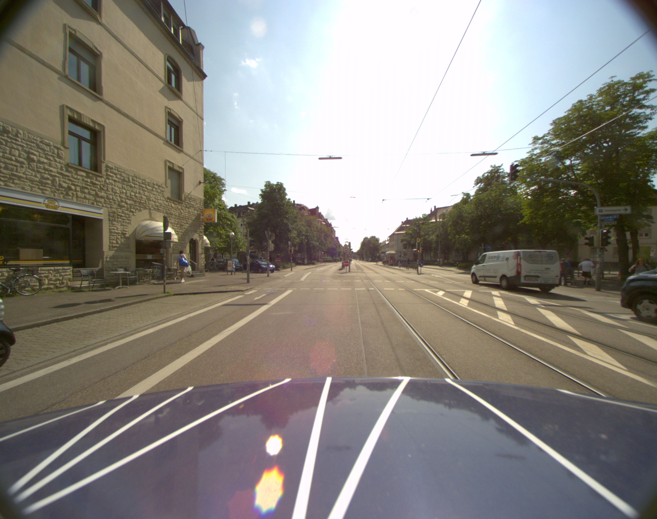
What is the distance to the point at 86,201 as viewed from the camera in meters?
9.91

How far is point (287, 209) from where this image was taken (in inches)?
1412

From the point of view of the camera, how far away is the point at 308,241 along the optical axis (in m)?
54.2

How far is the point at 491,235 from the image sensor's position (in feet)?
105

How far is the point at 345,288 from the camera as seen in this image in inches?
507

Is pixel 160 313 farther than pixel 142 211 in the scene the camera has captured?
No

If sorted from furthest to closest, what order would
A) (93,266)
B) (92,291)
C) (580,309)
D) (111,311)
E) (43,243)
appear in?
(43,243), (93,266), (92,291), (580,309), (111,311)

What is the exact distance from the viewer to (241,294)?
441 inches

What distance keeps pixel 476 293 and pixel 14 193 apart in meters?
18.2

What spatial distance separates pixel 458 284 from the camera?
1461 cm

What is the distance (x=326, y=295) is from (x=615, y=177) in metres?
21.4

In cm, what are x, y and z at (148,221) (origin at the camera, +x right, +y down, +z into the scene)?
(-1016, -228, 1291)

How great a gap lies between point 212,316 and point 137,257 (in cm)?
916

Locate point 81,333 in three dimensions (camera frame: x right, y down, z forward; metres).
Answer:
(-5.85, 1.69, 5.44)

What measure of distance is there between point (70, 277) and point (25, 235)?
6105 mm

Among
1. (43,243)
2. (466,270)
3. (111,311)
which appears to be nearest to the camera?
(111,311)

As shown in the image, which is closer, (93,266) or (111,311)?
(111,311)

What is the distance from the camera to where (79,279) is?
31.2 ft

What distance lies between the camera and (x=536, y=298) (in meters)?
9.83

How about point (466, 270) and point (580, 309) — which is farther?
point (466, 270)

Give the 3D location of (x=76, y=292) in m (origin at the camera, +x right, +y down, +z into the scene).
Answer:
(-10.21, 1.22, 9.31)

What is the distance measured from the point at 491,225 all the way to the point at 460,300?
25.0m

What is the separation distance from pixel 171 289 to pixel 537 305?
1558cm
